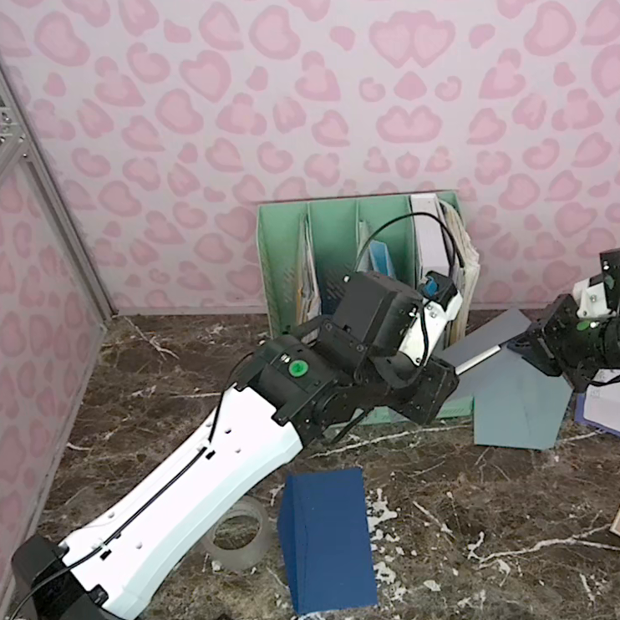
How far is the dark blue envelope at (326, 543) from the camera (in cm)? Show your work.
Edge pixels: (283, 549), (368, 537)
Real size: about 12.7 cm
Size in the image = sqrt((368 - 283)^2 + (549 - 537)^2) = 86 px
Focal length: about 630 px
Distance = focal length * real size / size in the image = 630 * 12.7 / 86 = 93.0 cm
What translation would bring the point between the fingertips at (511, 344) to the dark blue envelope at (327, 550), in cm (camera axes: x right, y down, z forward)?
-24.3, 29.9, 12.7
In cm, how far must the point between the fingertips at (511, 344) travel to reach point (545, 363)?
8.4
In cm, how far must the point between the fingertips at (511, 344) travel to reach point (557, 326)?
10.4
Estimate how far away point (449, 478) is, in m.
0.999
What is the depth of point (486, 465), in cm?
101.3
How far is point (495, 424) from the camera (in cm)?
105.4
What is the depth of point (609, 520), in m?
0.944
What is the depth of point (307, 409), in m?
0.481
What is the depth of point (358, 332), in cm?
52.8
